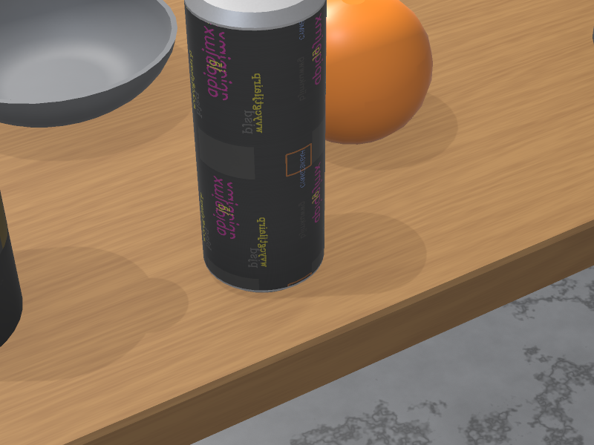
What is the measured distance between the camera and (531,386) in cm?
137.7

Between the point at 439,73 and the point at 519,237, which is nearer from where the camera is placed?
the point at 519,237

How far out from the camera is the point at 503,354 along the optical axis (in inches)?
55.86

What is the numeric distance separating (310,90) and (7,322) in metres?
0.156

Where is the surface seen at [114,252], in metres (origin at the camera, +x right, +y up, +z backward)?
(-0.081, -0.013, -0.519)

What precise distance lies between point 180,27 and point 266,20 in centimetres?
27.2

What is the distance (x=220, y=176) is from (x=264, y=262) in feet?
0.145

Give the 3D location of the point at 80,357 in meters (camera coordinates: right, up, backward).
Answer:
(-0.087, -0.054, -0.468)

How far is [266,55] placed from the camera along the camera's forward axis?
420 millimetres

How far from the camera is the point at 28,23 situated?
651 mm

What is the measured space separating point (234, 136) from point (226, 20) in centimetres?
4.9

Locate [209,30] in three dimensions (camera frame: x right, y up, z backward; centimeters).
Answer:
(-3.1, 6.9, -41.9)

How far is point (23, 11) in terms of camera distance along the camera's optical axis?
651 millimetres

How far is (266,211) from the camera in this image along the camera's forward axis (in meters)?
0.465

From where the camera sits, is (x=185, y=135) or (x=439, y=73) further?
(x=439, y=73)

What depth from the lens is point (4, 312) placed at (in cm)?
46.9

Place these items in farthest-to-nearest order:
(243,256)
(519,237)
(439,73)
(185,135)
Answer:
(439,73)
(185,135)
(519,237)
(243,256)

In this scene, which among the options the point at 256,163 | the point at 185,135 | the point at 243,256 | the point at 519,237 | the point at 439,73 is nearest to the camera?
the point at 256,163

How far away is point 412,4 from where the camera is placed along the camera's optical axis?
0.696 meters

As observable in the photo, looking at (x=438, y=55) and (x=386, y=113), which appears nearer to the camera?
(x=386, y=113)

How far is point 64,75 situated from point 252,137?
22.1cm

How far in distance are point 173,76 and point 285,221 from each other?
192 millimetres

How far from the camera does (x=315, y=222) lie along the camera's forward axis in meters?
0.483
